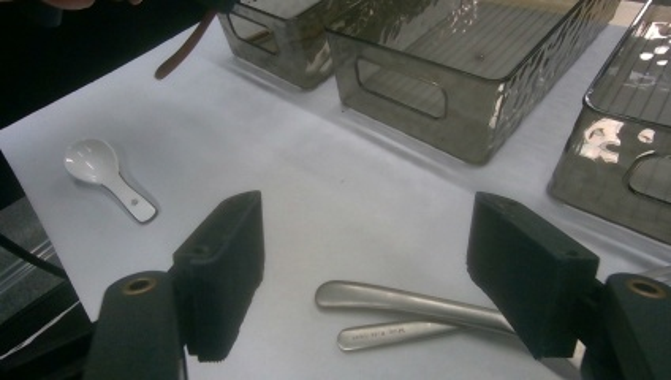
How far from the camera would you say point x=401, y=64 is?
The camera is 0.240 metres from point x=401, y=64.
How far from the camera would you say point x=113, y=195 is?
The camera is 0.308 metres from point x=113, y=195.
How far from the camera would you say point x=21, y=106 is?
The camera is 0.778 metres from point x=21, y=106.
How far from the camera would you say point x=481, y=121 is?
The camera is 0.227 metres from point x=481, y=121.
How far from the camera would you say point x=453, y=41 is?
The camera is 0.362 metres from point x=453, y=41.
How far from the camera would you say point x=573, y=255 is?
The camera is 0.067 metres from point x=573, y=255.
